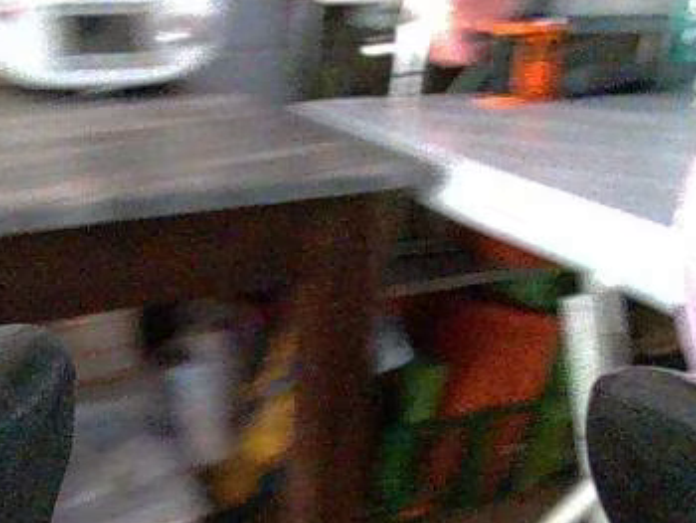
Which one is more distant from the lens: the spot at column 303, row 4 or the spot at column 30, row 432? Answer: Probably the spot at column 303, row 4.
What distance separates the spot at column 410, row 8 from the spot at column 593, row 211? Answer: Around 21.1 in, point to point.
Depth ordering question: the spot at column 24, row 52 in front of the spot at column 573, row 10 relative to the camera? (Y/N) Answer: Y
